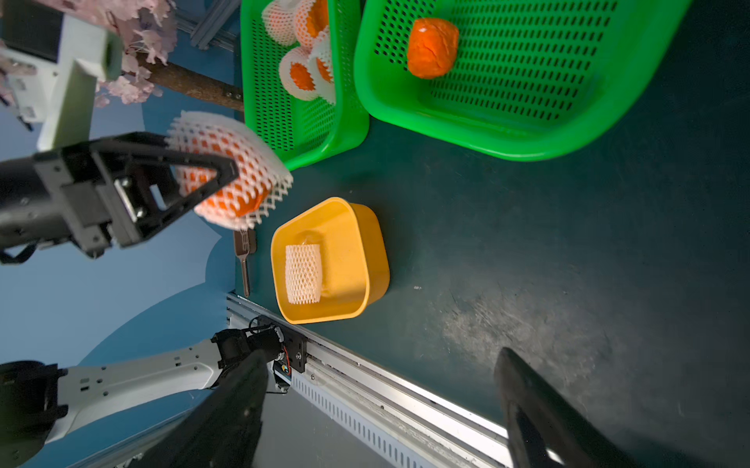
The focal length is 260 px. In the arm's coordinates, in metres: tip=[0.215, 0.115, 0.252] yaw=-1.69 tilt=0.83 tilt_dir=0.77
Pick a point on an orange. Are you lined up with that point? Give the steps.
Orange: pixel (243, 203)
Where the gripper would land if lowered straight down: (525, 275)
Error right in the picture ≈ -0.175 m
Error up in the picture ≈ 0.066 m
Picture right, in the arm's axes = (cos(yaw), sin(yaw)) = (cos(-1.69), sin(-1.69)) = (-0.119, -0.993)
Picture up, in the arm's axes = (-sin(yaw), cos(yaw)) = (0.993, -0.119)
Move = error right × picture right + error up × picture up = -0.175 × (-0.119, -0.993) + 0.066 × (0.993, -0.119) = (0.086, 0.166) m
New position = tip + move = (0.215, 0.115) + (0.086, 0.166) = (0.301, 0.281) m
Length of the move = √(0.086² + 0.166²) = 0.187 m
Lined up (within 0.02 m)? 0.187 ≥ 0.02, so no
